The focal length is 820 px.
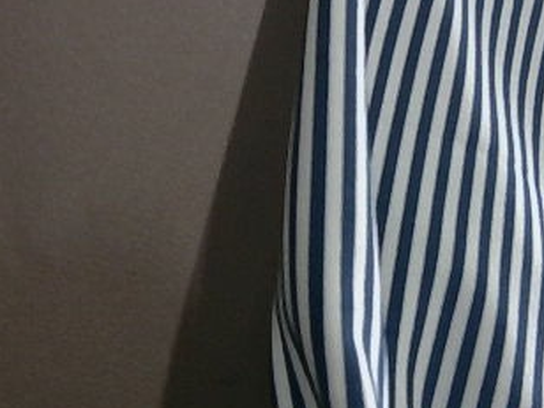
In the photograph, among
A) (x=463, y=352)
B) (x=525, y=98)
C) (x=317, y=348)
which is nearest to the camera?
(x=317, y=348)

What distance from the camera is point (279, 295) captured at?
0.557 ft

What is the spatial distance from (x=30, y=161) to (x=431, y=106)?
0.087m

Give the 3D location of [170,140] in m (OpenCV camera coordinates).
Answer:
(-0.020, -0.013, 0.167)

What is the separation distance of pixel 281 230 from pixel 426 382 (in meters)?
0.046

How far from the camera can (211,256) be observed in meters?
0.170

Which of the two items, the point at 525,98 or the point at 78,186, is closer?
the point at 78,186

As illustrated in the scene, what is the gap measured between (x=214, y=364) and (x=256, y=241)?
0.026 meters

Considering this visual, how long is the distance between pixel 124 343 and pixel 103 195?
0.029 meters

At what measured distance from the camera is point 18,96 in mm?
155

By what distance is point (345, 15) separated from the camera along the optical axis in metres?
0.172

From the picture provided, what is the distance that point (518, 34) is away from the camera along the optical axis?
0.205m

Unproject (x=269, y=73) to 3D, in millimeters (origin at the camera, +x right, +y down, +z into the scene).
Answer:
(-1, -28, 177)

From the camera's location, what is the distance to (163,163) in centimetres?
16.6

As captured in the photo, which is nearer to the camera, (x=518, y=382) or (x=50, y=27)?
(x=50, y=27)

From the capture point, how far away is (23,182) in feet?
0.508

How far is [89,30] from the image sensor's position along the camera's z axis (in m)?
0.161

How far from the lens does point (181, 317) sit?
0.167m

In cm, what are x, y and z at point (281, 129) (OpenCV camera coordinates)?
(0.2, -1.6, 17.8)

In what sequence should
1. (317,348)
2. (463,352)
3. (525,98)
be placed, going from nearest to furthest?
(317,348) < (463,352) < (525,98)

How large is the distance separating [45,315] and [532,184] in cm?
11.6

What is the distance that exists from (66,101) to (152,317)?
4.5 cm

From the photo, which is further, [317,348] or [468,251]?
[468,251]
